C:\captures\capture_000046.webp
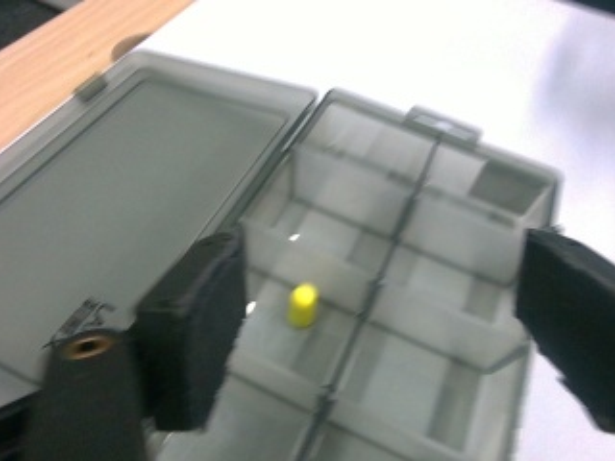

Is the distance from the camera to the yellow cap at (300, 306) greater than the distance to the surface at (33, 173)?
No.
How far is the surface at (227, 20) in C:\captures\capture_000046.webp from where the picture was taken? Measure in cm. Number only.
33.1
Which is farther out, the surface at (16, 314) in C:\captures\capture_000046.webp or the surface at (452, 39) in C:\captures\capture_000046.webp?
surface at (452, 39) in C:\captures\capture_000046.webp
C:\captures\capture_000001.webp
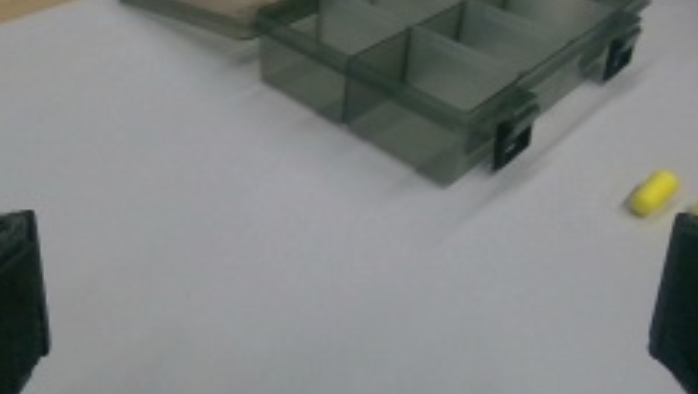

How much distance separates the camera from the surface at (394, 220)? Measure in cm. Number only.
27.6
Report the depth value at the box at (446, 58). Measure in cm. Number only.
31.2
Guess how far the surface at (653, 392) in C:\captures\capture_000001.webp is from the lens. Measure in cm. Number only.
22.5
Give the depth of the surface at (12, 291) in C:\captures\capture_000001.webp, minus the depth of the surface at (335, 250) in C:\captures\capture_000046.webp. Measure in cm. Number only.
-14.8
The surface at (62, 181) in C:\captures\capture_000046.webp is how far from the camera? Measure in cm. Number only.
23.5
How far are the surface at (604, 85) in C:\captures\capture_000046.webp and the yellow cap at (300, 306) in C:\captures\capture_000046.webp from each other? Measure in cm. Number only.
31.2
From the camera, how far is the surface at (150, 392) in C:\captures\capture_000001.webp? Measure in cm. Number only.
20.5
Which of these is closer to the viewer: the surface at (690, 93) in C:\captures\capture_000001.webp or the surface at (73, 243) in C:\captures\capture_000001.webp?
surface at (73, 243) in C:\captures\capture_000001.webp
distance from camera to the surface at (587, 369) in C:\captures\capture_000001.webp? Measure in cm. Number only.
22.9
